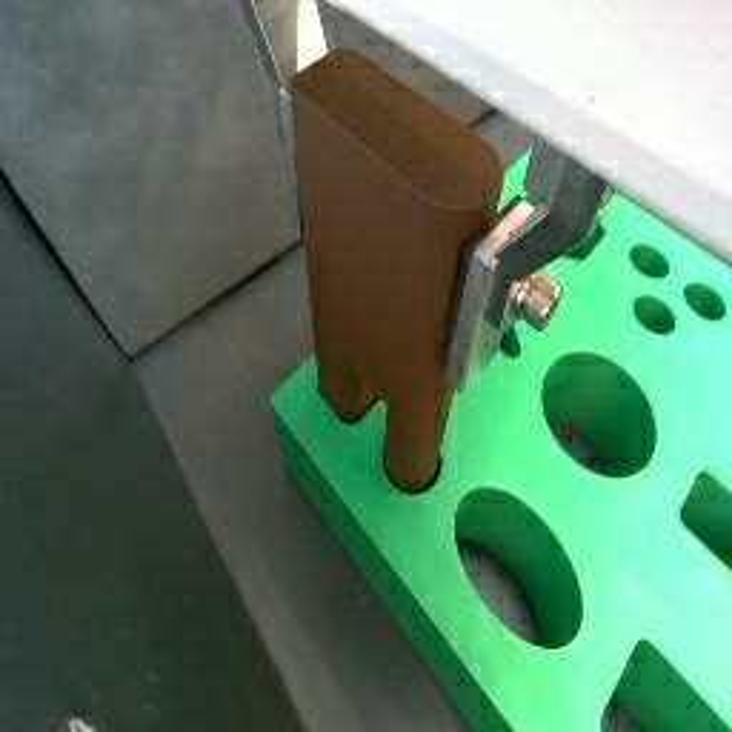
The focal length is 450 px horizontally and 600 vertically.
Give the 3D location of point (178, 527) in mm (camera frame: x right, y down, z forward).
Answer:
(-85, 56, 212)

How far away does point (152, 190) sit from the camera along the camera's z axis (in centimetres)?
28.4

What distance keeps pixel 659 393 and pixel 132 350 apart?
0.984 feet

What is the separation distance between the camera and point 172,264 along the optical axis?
0.962 feet

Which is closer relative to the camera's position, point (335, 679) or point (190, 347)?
point (335, 679)

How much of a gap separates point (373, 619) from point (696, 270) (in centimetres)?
23.1

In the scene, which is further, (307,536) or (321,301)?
(307,536)

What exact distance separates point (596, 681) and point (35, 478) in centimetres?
19.9

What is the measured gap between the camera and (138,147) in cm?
27.8

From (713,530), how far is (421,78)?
307 mm

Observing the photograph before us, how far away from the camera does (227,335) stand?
29.9 centimetres

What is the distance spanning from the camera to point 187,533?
0.708 ft

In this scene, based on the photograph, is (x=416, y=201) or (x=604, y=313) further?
(x=604, y=313)

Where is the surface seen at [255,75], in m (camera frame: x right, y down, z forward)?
(-0.070, -0.152, 0.307)

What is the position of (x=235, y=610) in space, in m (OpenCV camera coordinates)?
(-0.058, 0.086, 0.212)

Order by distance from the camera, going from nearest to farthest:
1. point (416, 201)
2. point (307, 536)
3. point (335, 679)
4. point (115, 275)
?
point (416, 201), point (335, 679), point (307, 536), point (115, 275)

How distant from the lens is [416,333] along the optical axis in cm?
13.7

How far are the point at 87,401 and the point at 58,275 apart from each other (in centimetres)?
8.9

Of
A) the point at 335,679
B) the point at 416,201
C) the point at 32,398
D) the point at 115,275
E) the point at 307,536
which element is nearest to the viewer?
the point at 416,201

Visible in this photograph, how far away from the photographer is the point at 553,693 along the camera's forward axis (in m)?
0.16

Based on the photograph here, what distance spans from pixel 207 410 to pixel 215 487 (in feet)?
0.13

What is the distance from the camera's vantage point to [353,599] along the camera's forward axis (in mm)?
223

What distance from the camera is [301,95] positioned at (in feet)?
0.42
